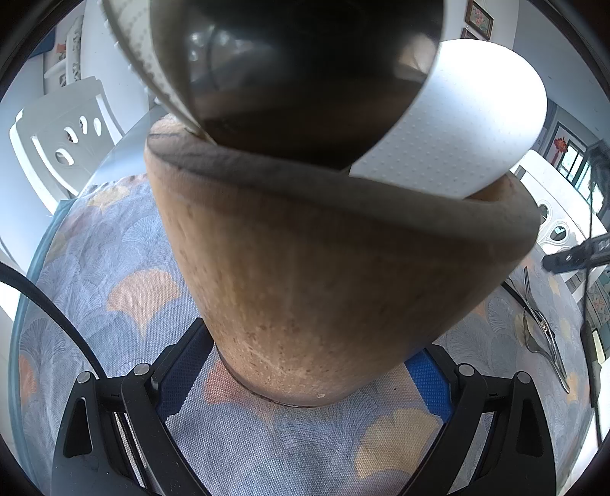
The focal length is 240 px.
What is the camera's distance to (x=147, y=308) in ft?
0.408

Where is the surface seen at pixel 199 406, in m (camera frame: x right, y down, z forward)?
(-0.053, 0.078, 0.094)

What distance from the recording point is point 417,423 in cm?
10.0

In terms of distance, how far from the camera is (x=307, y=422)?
9.8cm

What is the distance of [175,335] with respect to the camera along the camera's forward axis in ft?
0.388

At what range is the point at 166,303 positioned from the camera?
13.1 centimetres

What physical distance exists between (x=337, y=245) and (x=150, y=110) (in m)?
0.766

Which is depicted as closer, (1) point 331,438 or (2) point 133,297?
(1) point 331,438

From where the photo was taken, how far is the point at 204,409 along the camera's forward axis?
0.307 ft

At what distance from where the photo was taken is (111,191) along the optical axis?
0.633ft

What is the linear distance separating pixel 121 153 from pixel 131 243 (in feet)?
0.871

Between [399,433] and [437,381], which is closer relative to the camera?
[437,381]

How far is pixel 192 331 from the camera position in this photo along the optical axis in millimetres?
93

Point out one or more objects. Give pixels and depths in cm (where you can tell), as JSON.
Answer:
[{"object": "patterned cloth", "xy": [126, 244], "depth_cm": 15.4}, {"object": "white dotted liner", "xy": [458, 126]}, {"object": "cork utensil holder", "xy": [324, 286]}]

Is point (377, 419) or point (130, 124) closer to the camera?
point (377, 419)

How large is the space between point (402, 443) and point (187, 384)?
11.8 cm

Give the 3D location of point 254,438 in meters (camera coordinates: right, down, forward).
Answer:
(-0.024, 0.091, 0.088)

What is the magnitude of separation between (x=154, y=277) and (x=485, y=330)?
0.880ft
